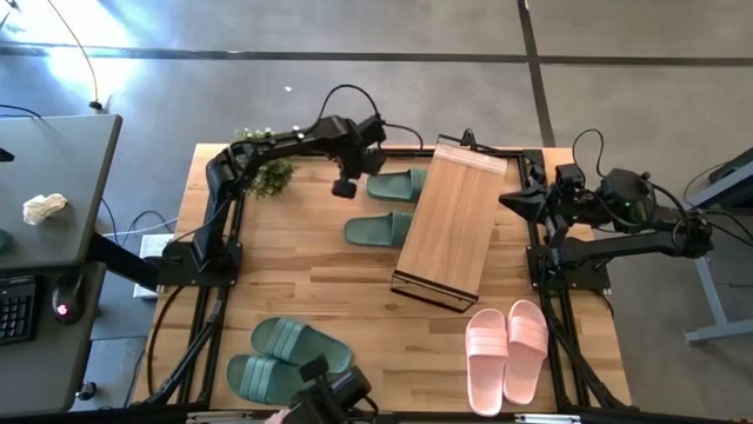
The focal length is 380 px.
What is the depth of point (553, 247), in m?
0.64
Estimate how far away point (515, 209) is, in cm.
69.3
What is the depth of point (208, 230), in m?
0.86
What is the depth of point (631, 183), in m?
0.61
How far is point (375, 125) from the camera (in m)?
0.89
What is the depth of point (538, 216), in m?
0.67
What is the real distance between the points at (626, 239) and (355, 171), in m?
0.66
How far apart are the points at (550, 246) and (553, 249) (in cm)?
0.9
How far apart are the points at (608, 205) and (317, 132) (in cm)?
57.5
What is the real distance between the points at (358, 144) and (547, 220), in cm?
43.3
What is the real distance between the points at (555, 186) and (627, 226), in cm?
14.5
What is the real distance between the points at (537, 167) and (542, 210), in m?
0.11
